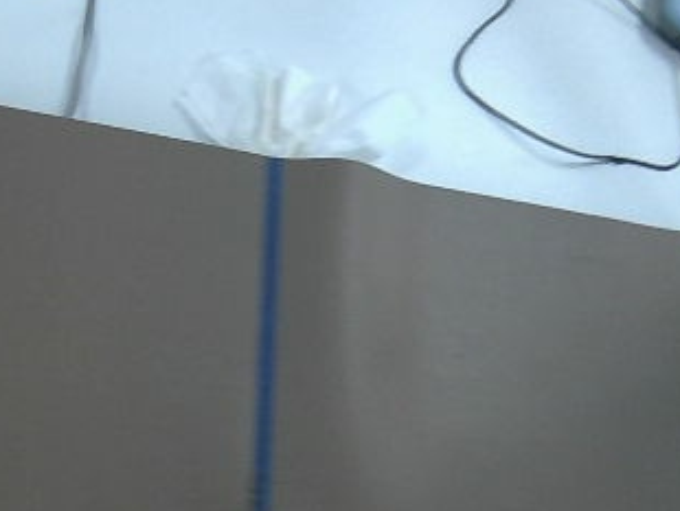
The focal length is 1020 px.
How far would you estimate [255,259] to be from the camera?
0.592m

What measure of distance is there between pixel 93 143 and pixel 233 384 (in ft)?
0.537

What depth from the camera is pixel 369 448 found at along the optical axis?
0.564 meters

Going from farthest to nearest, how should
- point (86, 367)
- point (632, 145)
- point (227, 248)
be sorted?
1. point (632, 145)
2. point (227, 248)
3. point (86, 367)

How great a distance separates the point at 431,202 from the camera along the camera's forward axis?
656 mm

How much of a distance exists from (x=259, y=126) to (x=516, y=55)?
0.264 meters

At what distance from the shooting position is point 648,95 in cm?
93.6

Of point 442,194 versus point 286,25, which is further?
point 286,25

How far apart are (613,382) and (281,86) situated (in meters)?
0.321

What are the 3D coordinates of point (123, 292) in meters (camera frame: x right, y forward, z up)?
(-0.118, 0.552, -0.020)

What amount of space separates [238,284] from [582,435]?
0.227 meters

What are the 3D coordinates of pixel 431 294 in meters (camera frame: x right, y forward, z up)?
(0.055, 0.625, -0.024)

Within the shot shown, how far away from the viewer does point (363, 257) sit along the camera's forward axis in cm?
61.9

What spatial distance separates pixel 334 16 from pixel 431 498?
43.5 cm

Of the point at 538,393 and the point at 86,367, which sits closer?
the point at 86,367

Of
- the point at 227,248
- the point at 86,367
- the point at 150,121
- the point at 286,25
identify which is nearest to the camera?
the point at 86,367

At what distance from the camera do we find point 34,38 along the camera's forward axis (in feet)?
2.392

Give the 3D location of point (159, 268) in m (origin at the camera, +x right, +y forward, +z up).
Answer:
(-0.101, 0.567, -0.007)

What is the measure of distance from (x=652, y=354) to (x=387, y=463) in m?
0.208

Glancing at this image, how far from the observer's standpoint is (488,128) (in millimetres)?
852

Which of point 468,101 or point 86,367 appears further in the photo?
point 468,101

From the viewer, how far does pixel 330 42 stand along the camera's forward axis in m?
0.830

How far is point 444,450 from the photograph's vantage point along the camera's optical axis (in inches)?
22.85
